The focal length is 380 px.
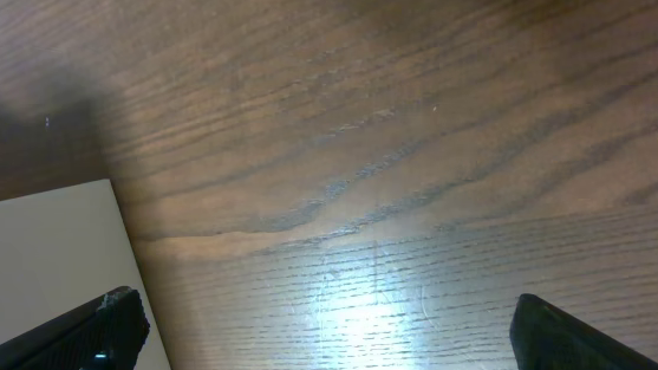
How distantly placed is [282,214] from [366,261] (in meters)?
0.055

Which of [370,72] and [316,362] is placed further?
[316,362]

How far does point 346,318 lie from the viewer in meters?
0.221

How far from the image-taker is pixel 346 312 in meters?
0.221

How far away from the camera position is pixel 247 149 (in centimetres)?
22.1

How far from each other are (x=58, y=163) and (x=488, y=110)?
0.931 feet

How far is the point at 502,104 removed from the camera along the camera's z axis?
0.580ft

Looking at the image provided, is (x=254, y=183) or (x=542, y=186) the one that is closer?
(x=542, y=186)

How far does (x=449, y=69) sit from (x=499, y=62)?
2.2 cm

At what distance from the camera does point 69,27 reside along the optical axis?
0.245 metres

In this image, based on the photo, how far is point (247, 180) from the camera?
225 mm

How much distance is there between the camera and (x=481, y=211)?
0.188m

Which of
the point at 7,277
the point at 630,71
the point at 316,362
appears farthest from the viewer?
the point at 316,362

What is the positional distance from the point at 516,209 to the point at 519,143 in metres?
0.031

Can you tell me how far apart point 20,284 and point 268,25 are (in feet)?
0.614

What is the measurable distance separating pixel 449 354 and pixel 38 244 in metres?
0.231

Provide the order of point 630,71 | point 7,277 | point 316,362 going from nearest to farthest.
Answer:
point 630,71 → point 7,277 → point 316,362

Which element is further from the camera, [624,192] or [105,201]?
[105,201]

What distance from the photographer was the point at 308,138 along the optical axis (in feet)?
0.684

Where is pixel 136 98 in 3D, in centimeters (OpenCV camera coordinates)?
(-12.2, -5.4, 23.9)

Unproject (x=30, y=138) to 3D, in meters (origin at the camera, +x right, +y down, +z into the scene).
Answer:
(-0.219, -0.034, 0.274)

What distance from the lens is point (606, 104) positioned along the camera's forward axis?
16.5 centimetres

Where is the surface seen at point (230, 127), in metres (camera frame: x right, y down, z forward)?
(-0.057, -0.034, 0.222)
